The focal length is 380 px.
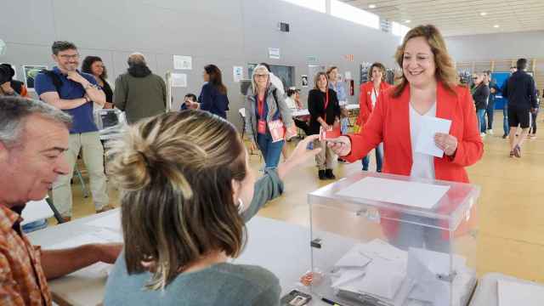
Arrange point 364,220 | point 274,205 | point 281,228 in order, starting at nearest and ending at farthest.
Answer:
point 364,220, point 281,228, point 274,205

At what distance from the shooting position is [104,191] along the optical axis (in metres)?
3.79

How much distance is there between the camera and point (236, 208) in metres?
0.73

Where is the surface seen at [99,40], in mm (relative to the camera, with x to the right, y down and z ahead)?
(-3011, -1970, 6641)

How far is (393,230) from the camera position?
1080 mm

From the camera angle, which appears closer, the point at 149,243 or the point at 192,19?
the point at 149,243

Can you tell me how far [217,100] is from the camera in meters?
5.63

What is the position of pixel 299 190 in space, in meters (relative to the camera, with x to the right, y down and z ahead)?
(0.34, 0.46, 4.62)

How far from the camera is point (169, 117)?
0.72m

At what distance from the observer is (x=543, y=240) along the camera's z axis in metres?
2.95

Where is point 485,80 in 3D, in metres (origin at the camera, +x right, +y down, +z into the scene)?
(4.78, -1.62, 8.48)

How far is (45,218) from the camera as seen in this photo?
201cm

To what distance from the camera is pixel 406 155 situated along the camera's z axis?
1.70 meters

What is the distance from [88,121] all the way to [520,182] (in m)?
4.99

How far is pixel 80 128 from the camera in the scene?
3498 mm

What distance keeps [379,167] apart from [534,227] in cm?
213

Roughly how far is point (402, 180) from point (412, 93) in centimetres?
64

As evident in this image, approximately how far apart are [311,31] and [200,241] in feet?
38.1

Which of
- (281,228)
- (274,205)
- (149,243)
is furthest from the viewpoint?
(274,205)

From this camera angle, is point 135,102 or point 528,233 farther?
point 135,102

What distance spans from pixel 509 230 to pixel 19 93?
5192 mm

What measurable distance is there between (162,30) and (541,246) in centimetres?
717
